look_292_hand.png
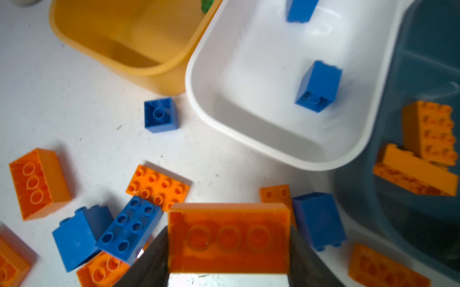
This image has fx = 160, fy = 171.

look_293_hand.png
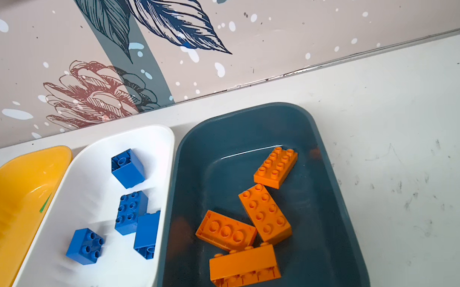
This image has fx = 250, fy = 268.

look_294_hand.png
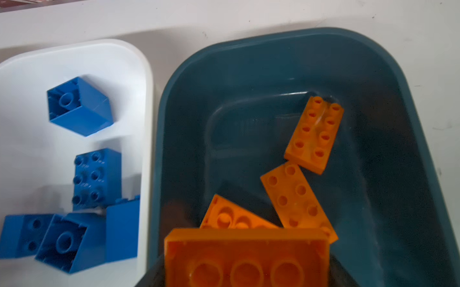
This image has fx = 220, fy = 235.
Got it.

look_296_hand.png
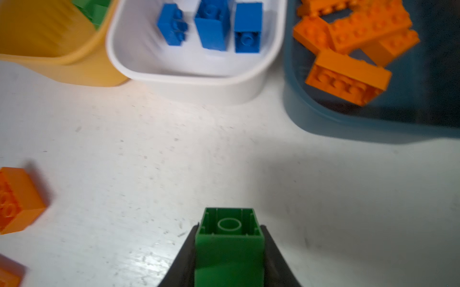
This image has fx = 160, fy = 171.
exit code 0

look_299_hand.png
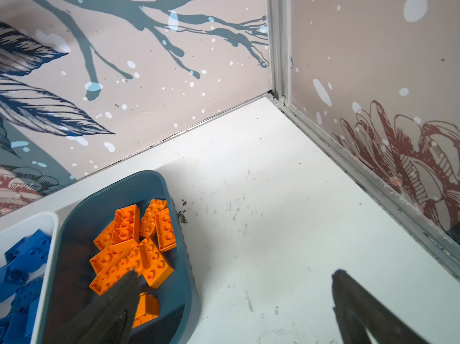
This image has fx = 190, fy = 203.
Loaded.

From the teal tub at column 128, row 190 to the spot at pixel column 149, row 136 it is 19.8 cm.
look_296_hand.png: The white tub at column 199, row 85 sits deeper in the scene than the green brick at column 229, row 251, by 5.7 cm.
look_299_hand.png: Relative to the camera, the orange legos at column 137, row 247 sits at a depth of 29.2 cm.
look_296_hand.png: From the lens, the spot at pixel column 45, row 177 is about 20.0 cm away.
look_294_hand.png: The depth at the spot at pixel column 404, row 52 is 19.7 cm.
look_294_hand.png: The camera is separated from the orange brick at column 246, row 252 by 7.4 cm.
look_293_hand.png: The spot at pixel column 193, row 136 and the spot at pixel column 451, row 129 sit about 30.7 cm from each other.
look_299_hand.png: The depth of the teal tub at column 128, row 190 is 34.0 cm.
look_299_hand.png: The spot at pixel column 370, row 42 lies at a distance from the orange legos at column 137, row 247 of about 42.1 cm.
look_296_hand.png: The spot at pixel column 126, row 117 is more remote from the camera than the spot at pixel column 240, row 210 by 11.2 cm.
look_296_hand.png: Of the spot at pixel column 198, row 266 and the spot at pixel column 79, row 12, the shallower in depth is the spot at pixel column 198, row 266.
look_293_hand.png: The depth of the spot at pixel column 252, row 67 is 49.5 cm.
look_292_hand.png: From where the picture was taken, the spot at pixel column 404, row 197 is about 17.5 cm away.
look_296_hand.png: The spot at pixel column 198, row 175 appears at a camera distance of 17.8 cm.
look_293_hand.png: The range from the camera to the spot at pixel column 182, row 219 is 26.8 cm.
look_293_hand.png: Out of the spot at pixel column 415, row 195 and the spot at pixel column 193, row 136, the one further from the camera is the spot at pixel column 193, row 136.
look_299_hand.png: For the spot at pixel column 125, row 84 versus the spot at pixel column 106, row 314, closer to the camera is the spot at pixel column 106, row 314.
